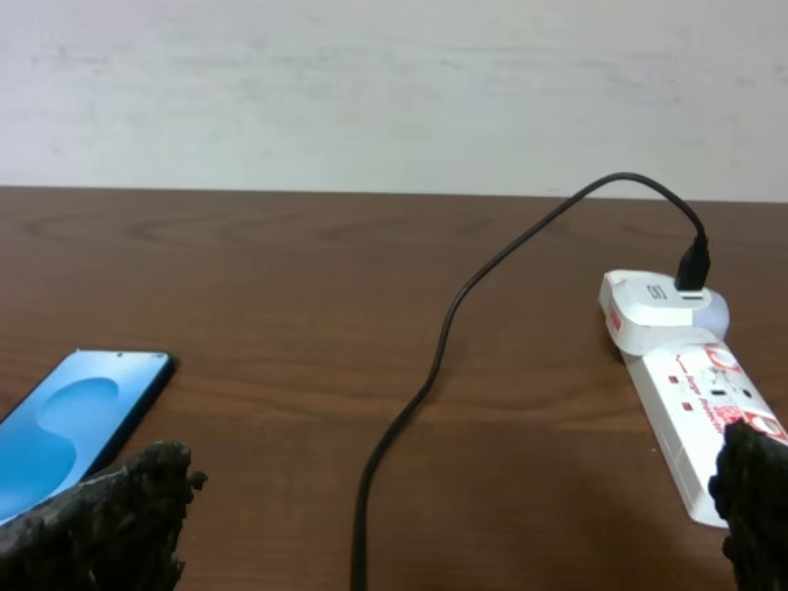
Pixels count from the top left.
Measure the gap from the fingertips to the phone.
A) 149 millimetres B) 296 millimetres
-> B) 296 millimetres
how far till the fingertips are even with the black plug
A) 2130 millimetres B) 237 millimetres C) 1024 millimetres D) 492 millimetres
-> B) 237 millimetres
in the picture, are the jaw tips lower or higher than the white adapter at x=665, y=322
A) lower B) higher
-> A) lower
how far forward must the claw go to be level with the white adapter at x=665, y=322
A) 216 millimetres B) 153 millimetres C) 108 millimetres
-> A) 216 millimetres
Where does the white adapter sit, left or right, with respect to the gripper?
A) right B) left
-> A) right
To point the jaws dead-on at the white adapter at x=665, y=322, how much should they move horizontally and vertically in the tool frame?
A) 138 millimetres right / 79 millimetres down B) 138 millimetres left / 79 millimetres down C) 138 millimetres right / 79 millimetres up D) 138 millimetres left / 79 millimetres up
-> A) 138 millimetres right / 79 millimetres down
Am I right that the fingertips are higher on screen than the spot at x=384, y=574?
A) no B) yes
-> B) yes
